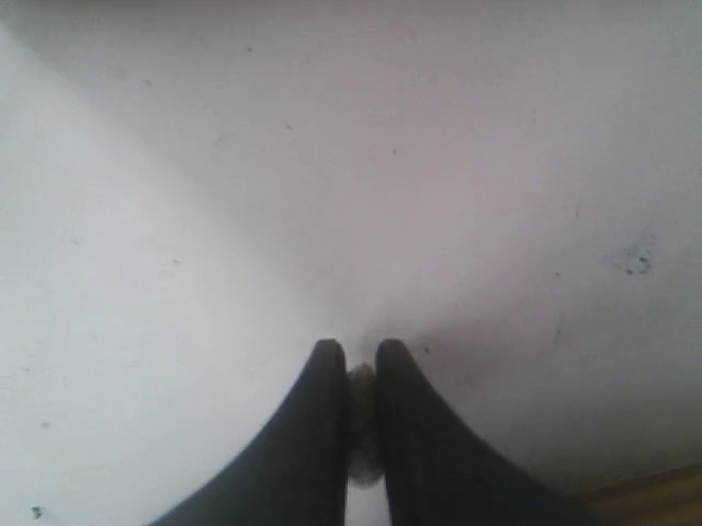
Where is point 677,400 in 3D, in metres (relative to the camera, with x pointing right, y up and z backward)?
(0.082, -0.040, -0.136)

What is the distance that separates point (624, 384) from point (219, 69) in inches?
4.98

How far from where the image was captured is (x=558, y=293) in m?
0.14

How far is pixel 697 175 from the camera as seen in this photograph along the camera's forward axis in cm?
13.2

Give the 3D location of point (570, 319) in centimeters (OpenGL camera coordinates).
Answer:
(5.5, -2.0, -13.5)

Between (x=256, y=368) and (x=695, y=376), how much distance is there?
110 mm

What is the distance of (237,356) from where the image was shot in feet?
0.45

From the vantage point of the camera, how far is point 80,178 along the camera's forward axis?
0.439ft

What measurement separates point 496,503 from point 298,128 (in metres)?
0.10

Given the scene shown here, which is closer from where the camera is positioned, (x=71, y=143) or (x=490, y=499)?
(x=490, y=499)

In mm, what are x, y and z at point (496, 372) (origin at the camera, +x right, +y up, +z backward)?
(37, -33, -136)

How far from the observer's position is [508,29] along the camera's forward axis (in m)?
0.13

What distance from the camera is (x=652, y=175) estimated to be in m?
0.13

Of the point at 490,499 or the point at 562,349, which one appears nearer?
the point at 490,499

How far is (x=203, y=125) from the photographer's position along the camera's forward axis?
132 millimetres

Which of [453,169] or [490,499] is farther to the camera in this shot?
[453,169]

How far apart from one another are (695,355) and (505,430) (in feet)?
0.17

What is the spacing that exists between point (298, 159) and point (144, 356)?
6.3 cm

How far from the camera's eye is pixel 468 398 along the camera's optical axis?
0.449 feet

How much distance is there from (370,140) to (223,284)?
5.1 centimetres

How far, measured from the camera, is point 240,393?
0.14 m
